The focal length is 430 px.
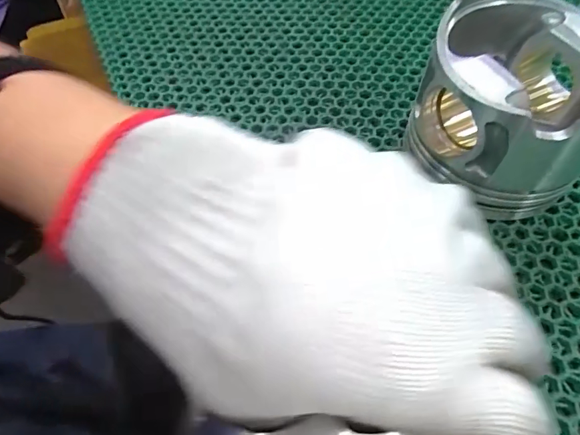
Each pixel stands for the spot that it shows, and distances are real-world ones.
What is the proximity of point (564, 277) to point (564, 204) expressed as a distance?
0.06 metres

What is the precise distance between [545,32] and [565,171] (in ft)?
0.28

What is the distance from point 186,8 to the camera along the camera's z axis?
0.41 m

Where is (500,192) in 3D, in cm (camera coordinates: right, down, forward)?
(12.7, -1.5, 26.1)

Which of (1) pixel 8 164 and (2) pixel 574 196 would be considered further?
(2) pixel 574 196

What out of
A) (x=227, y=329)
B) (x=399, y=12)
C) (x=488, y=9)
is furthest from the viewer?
(x=399, y=12)

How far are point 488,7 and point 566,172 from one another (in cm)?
11.1

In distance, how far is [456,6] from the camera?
0.830ft

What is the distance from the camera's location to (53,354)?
0.38m

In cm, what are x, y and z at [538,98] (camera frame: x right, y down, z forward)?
(15.9, -7.7, 27.7)

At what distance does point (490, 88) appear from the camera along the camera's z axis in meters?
0.23

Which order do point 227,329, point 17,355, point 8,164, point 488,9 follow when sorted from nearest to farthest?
point 227,329, point 8,164, point 488,9, point 17,355

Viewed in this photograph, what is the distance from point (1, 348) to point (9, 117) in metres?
0.31

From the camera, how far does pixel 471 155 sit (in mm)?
247

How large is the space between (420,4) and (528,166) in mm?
249

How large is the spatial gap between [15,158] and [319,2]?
1.154 feet

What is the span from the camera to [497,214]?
27.8 cm

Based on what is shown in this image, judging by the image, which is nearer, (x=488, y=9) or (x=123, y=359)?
(x=488, y=9)

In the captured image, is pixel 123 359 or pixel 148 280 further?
pixel 123 359

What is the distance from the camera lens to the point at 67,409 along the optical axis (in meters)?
0.33

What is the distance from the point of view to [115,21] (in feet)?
1.33

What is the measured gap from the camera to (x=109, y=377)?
394 mm

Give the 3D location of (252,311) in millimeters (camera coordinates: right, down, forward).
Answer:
(-9, 22, 99)
